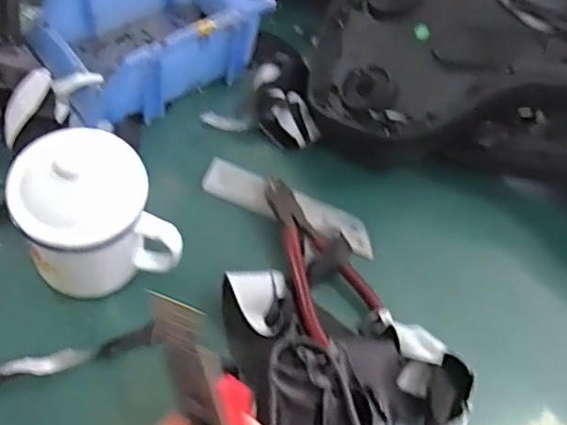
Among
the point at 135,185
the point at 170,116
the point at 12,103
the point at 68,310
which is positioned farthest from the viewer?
the point at 170,116

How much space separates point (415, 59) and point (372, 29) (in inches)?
2.00

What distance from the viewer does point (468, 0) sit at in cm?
49.9

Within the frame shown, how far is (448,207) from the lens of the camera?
51.5 cm

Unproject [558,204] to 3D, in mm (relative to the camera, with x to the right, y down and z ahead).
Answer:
(212, -7, 507)

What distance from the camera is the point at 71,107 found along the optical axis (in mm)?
451

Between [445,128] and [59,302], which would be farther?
[445,128]

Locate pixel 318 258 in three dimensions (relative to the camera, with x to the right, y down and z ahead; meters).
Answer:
(0.023, 0.033, 0.435)

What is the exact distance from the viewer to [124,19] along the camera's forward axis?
0.53 metres

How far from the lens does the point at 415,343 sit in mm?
407

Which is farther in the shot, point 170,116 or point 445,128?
point 170,116

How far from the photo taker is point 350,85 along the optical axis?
0.48 m

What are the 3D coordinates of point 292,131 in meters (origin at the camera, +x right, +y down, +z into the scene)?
(0.005, -0.068, 0.493)

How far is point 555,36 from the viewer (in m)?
0.46

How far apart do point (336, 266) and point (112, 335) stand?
0.540 feet

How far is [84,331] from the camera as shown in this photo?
38.1 cm

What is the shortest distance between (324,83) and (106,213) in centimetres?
24.2

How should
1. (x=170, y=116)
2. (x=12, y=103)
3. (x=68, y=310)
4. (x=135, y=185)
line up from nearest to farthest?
(x=135, y=185) → (x=68, y=310) → (x=12, y=103) → (x=170, y=116)

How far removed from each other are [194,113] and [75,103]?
0.342 feet

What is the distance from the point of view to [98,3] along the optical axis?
0.50m

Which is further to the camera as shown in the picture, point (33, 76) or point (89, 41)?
point (89, 41)

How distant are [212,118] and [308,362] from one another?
0.23 metres

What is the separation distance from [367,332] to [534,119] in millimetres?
224
